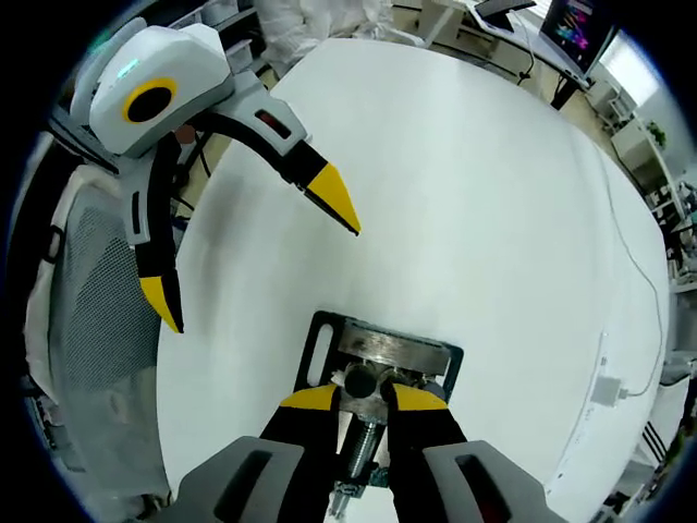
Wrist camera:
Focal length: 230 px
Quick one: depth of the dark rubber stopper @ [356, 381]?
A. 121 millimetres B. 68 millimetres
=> A
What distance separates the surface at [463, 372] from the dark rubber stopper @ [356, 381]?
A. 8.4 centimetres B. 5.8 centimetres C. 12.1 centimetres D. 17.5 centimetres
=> C
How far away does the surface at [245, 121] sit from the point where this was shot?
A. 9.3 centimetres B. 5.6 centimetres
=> A
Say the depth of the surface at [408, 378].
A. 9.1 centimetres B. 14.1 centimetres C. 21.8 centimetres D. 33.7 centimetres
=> B
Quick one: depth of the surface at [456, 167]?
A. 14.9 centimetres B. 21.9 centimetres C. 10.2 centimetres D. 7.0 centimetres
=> B
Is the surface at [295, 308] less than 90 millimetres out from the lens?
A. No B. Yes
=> A
